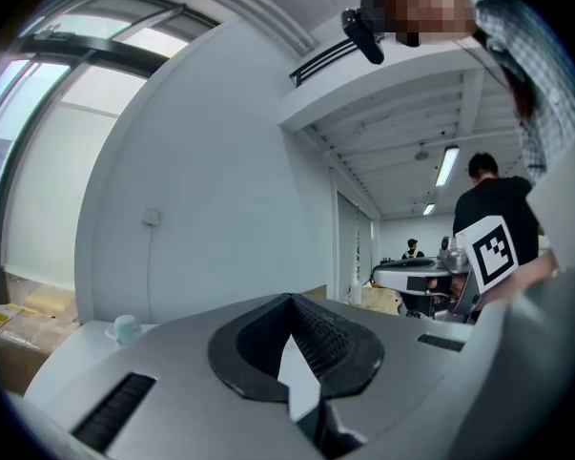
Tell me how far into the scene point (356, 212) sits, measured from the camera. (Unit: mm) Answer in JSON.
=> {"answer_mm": 3327}
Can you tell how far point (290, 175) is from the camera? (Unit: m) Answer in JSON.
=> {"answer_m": 1.312}
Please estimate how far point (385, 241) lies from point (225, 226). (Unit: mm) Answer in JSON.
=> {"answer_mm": 5324}
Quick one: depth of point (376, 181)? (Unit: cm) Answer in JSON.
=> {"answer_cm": 260.8}
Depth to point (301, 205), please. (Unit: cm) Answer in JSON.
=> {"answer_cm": 141.0}
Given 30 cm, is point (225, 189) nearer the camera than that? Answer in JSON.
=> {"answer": false}
